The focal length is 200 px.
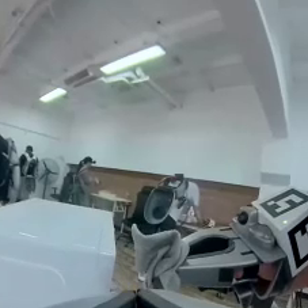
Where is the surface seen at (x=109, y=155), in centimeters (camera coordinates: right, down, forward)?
(-105.4, 2.0, 480.1)

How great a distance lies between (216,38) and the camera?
2.733 metres

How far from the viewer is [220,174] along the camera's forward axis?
3258 mm

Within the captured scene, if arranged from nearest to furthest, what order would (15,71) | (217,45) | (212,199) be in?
(217,45), (212,199), (15,71)

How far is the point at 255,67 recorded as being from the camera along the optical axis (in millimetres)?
1519

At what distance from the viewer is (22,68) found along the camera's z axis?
14.583ft

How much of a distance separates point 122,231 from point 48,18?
13.846 ft

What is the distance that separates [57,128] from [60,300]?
6174 mm

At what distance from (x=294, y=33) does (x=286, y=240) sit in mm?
3198

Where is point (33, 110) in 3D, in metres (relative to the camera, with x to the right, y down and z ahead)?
(-3.396, -1.331, 5.343)

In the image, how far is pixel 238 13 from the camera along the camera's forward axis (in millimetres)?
1087

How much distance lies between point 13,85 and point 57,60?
2087mm

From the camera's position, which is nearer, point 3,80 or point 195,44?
point 195,44

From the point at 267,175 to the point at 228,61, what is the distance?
5.876 ft

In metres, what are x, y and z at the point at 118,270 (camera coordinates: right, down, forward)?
(-0.453, 1.532, 2.407)

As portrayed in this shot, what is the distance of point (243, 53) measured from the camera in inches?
55.93

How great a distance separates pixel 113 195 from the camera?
4.387 meters

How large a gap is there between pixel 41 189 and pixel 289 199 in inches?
239.63

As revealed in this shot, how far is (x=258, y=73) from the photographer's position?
5.200 ft

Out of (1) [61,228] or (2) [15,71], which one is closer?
(1) [61,228]

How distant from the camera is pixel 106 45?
3.426 m

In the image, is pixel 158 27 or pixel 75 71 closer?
pixel 158 27

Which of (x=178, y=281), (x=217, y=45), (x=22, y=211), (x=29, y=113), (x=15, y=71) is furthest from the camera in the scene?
(x=29, y=113)
